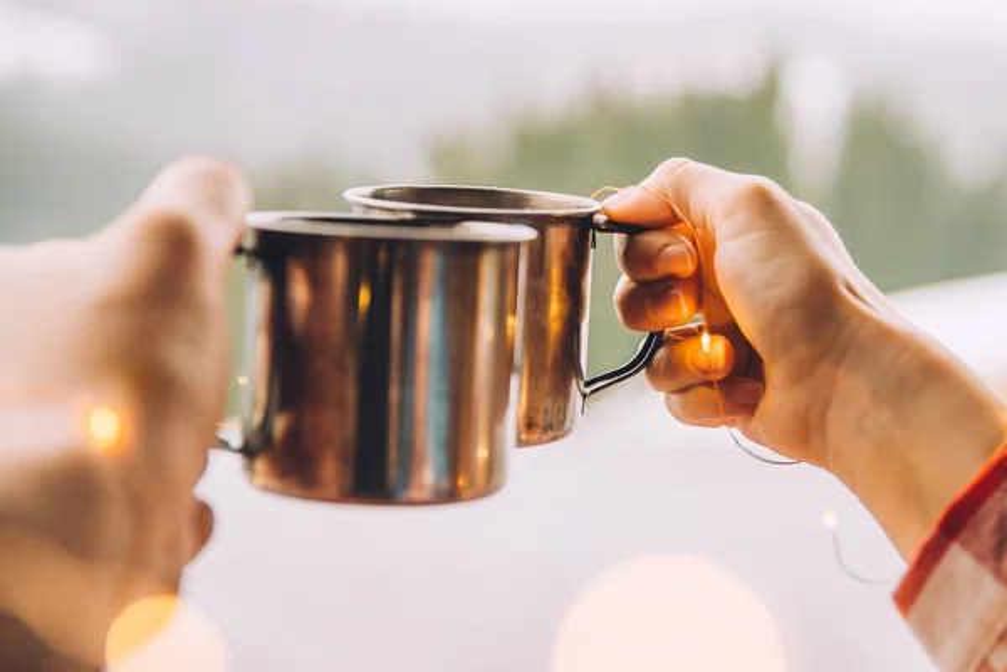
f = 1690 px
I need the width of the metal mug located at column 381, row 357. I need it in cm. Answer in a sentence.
A grasp on the metal mug located at column 381, row 357 requires a jaw opening of about 8.6 centimetres.

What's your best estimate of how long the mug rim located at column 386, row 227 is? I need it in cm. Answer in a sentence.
Physically, the mug rim located at column 386, row 227 is about 8.5 centimetres in length.

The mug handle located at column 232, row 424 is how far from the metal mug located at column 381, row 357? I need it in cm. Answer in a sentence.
Between the metal mug located at column 381, row 357 and the mug handle located at column 232, row 424, the distance is 7.0 centimetres.

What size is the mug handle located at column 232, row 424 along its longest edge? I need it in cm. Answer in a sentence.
The estimate for the length of the mug handle located at column 232, row 424 is 6.4 centimetres.

